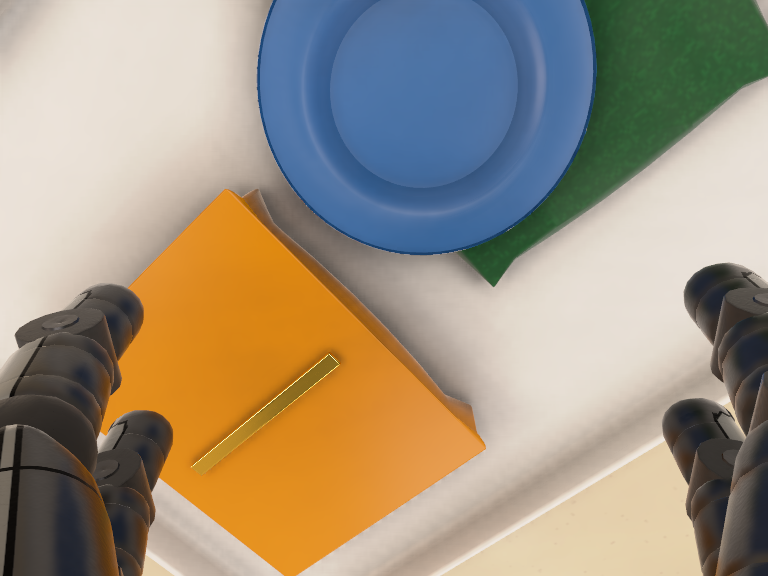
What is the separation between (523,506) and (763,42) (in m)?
0.233

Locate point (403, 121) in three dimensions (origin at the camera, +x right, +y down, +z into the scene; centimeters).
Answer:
(0.8, -6.5, 20.3)

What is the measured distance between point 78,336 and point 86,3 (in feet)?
0.583

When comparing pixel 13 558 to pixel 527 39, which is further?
pixel 527 39

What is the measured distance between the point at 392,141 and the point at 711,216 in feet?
0.483

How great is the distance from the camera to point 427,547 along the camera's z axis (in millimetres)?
305

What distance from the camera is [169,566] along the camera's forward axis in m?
0.294

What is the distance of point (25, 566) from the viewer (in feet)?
0.162

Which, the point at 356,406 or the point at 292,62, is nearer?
the point at 292,62

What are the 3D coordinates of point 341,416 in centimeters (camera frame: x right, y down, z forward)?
(-2.0, 6.1, 24.5)

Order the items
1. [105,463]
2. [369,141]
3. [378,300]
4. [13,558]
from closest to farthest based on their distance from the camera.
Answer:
[13,558]
[105,463]
[369,141]
[378,300]

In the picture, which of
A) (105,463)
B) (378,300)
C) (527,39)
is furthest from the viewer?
(378,300)

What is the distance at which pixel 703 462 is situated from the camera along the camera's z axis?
111mm

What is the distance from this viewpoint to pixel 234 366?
238mm

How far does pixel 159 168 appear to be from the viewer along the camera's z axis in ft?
0.768

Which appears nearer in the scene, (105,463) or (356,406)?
(105,463)

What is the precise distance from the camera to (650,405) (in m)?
0.264

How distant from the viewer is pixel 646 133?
0.205 meters

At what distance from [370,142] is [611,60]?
0.096 metres

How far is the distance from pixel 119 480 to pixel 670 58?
226 mm

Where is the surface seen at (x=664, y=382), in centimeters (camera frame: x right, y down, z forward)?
(14.2, 4.8, 26.2)

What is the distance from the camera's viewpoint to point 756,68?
0.640 ft

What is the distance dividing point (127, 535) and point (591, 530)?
11.14 inches
